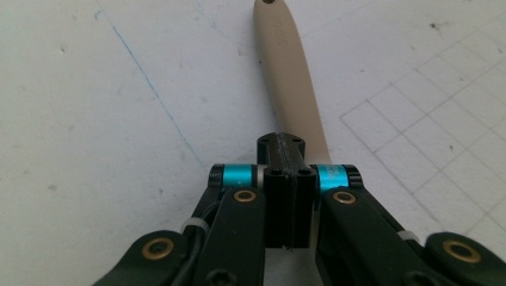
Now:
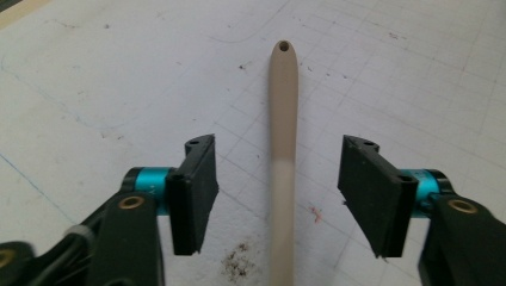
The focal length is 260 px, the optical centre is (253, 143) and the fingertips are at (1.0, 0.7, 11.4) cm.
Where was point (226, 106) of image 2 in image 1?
[408, 68]
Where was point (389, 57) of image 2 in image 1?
out of view
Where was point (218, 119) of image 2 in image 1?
[396, 81]
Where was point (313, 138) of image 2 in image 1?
out of view
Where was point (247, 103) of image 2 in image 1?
[439, 72]
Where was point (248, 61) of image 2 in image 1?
[444, 21]
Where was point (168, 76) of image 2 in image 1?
[333, 10]
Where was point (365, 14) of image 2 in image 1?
out of view
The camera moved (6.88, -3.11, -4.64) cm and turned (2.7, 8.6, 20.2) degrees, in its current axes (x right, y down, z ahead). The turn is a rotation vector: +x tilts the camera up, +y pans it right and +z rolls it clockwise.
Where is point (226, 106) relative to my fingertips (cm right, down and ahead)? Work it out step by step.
In image 1: (408, 68)
Lens distortion: small
Corrected for the turn = (408, 68) rotated by (-2.7, -8.6, -20.2) degrees = (328, 47)
Disparity in x = 328 - 226 = 102 px
Pixels from centre = 328 - 253 = 75 px
Depth = (focal length · move right - pixels from centre · move ahead) / disparity = (260 · 6.88 - 75 · (-4.64)) / 102 = (1788.8 - (-348)) / 102 = 2136.8 / 102 = 20.9 cm
Right of the camera = (x - centre x) · depth / focal length = (226 - 253) · 20.9 / 260 = -2.2 cm
Down from the camera = (y - centre y) · depth / focal length = (106 - 143) · 20.9 / 260 = -3.0 cm
Offset = (right, down, depth) - fingertips = (-2.2, -3.0, 20.9) - (1.0, 0.7, 11.4) = (-3.2, -3.7, 9.5) cm
Between the fingers? no
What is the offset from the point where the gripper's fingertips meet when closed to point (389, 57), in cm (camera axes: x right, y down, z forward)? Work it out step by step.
In image 1: out of view, so can't triangulate
Depth ≈ 22.7 cm
Right of the camera = (x - centre x) · depth / focal length = (389 - 253) · 22.7 / 260 = 11.9 cm
Down from the camera = (y - centre y) · depth / focal length = (57 - 143) · 22.7 / 260 = -7.5 cm
Offset = (right, down, depth) - fingertips = (11.9, -7.5, 22.7) - (1.0, 0.7, 11.4) = (10.9, -8.2, 11.3) cm
Between the fingers? no
